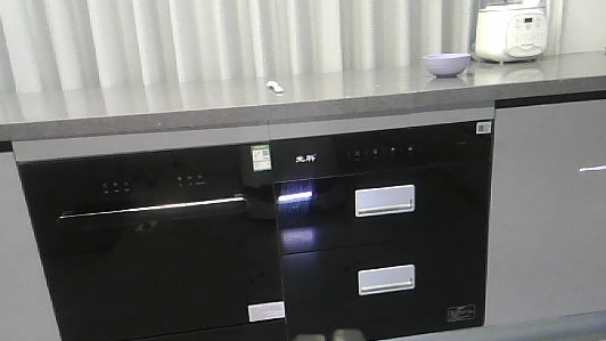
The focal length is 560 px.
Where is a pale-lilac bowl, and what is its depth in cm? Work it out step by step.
Position in the image: (447, 64)
Edges: (427, 66), (469, 64)
Size in the image = √((469 − 427)² + (66 − 64)²) = 42 px
Real size ≈ 11.7 cm
Depth = focal length × real size / size in the image = 560 × 11.7 / 42 = 156.0 cm
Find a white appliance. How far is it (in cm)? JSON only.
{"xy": [512, 30], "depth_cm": 181.6}
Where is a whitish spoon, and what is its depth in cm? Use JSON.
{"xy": [275, 87], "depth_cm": 159.3}
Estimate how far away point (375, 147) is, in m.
1.459
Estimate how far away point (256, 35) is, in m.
1.902
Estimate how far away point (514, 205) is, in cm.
158.2
